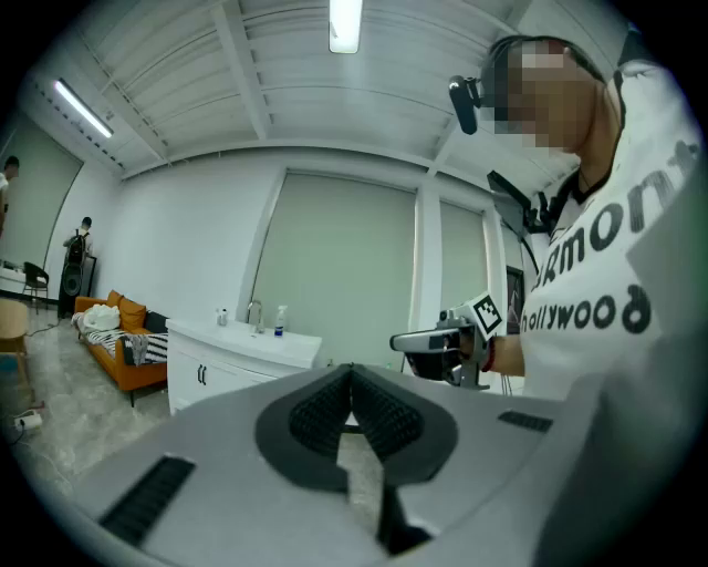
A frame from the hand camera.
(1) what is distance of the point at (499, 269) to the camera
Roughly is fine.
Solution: 1.54 meters
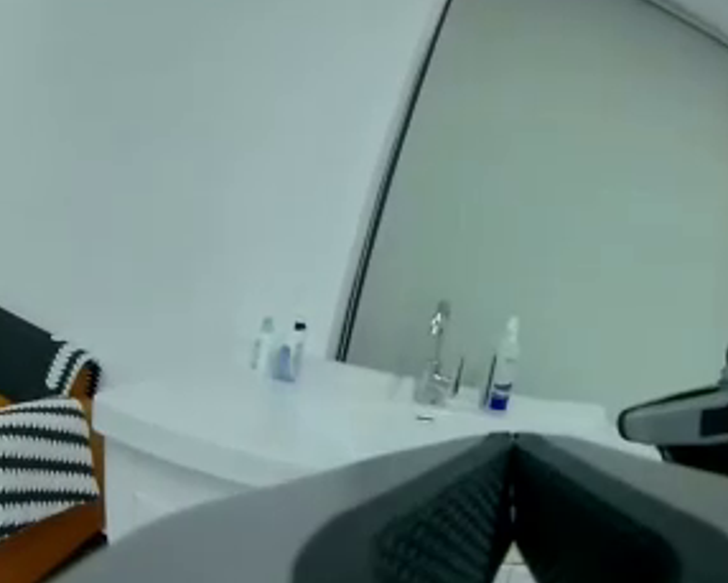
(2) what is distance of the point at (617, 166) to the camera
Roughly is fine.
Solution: 1.08 meters
